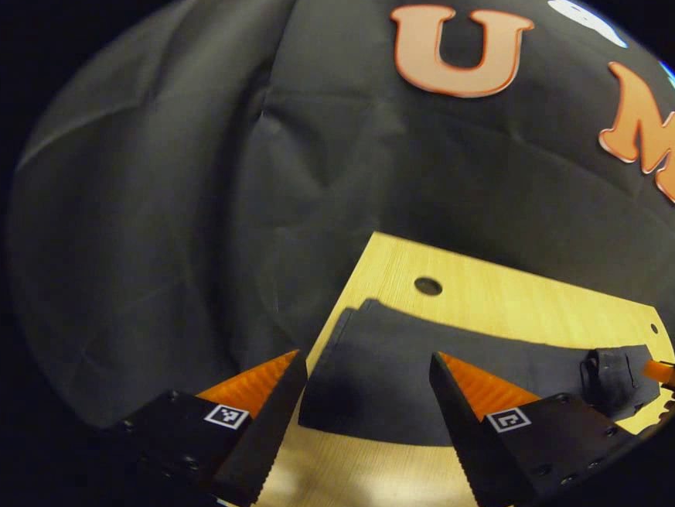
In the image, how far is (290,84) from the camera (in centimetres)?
48.9

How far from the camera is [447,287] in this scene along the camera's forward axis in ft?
1.494

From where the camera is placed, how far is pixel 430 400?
0.796ft

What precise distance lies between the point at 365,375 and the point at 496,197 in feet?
1.702

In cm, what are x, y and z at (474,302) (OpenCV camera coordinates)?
(26.3, 11.0, 42.0)

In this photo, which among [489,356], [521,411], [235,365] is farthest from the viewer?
[235,365]

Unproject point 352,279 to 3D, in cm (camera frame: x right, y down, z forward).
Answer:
(2.9, 5.6, 46.4)

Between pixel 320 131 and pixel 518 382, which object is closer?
pixel 518 382

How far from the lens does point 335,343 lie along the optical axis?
316 millimetres

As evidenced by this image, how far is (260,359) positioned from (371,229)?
64.5cm

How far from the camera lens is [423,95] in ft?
1.455

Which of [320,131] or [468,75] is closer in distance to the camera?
[468,75]

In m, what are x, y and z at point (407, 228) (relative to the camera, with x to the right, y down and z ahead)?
(0.195, -0.079, 0.672)

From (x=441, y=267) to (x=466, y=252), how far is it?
0.163 metres

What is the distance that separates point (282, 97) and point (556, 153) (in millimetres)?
682

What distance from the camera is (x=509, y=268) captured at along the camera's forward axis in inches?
22.31

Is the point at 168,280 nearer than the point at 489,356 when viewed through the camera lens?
No

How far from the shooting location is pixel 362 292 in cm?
43.1

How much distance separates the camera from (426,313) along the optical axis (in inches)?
15.48

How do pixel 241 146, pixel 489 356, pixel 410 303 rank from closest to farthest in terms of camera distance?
1. pixel 489 356
2. pixel 410 303
3. pixel 241 146

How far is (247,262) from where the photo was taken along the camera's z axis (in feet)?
2.252

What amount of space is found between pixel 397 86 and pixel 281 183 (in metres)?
0.423

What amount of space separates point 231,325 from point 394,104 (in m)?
0.835
